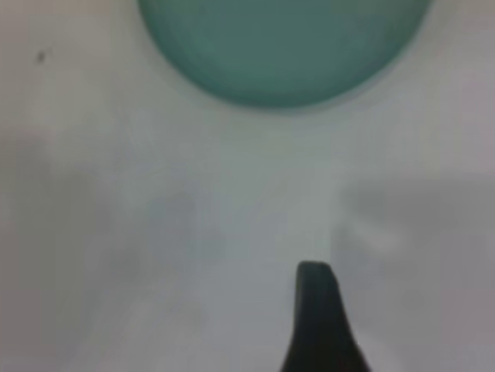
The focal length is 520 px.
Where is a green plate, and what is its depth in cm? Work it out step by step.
Location: (286, 24)
Endpoints: (149, 33), (414, 33)
Size in pixels = 414 - 149 = 265 px
Real size ≈ 18.0 cm
Depth = focal length · real size / size in pixels = 520 · 18.0 / 265 = 35.3 cm
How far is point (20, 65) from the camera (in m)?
0.403
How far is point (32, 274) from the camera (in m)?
0.389
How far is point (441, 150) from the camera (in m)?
0.339
